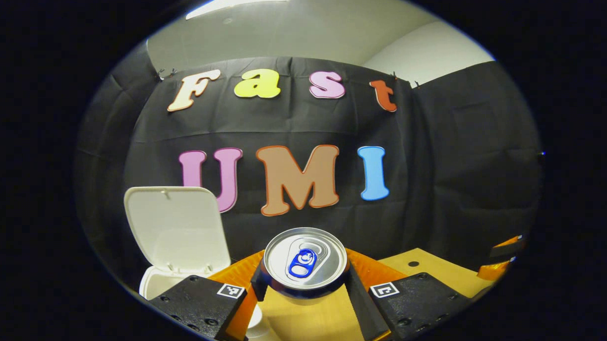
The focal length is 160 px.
Looking at the pop can @ (305, 262) and point (259, 247), what sits nearer the lens is the pop can @ (305, 262).
The real-world distance between the pop can @ (305, 262) and point (304, 150) is approximately 54.3 cm.
Looking through the camera, point (304, 150) is about 61.4 cm away.
The range from the camera to point (246, 154) is 58.1 cm.
